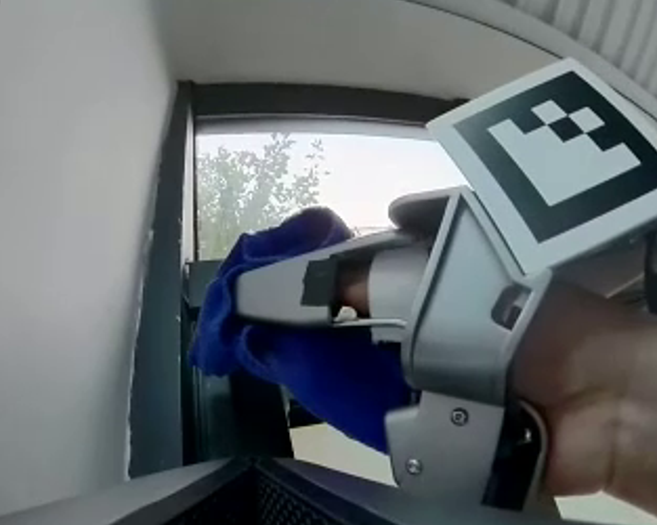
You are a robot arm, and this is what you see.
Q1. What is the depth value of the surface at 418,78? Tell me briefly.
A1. Looks like 103.2 centimeters.

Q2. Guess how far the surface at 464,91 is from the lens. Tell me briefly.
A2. Looks like 111.0 centimeters.

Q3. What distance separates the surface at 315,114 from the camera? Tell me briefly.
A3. 94.8 centimeters.

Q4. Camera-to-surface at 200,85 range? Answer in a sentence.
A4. It's 82.8 centimeters away.

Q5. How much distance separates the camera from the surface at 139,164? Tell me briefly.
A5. 27.8 centimeters.

